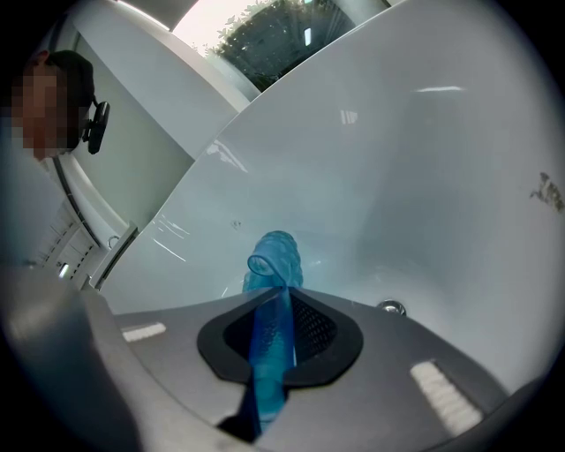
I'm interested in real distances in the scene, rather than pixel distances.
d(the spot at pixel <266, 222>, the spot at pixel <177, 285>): 20 inches
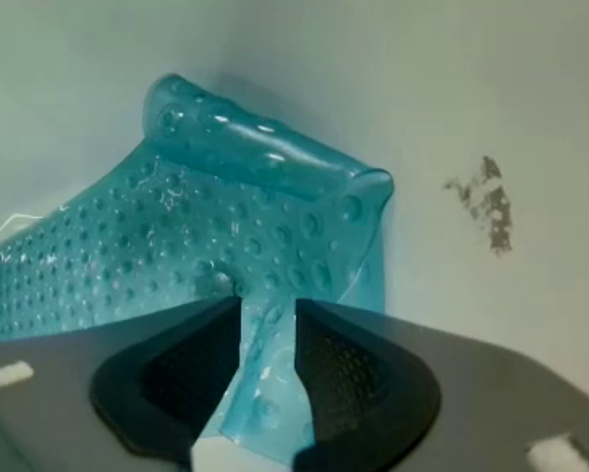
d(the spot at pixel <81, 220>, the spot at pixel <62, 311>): 6 inches
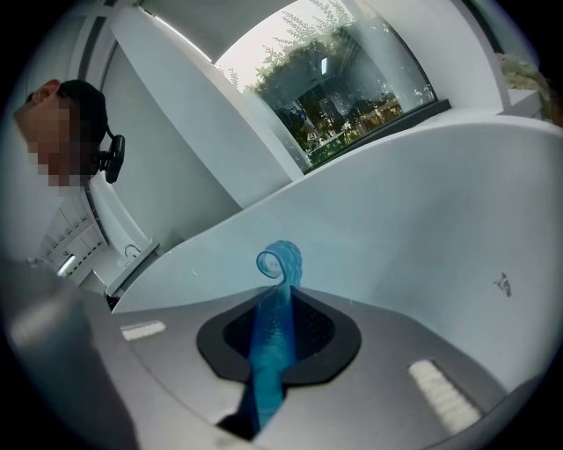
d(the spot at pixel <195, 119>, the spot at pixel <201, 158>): 5 inches
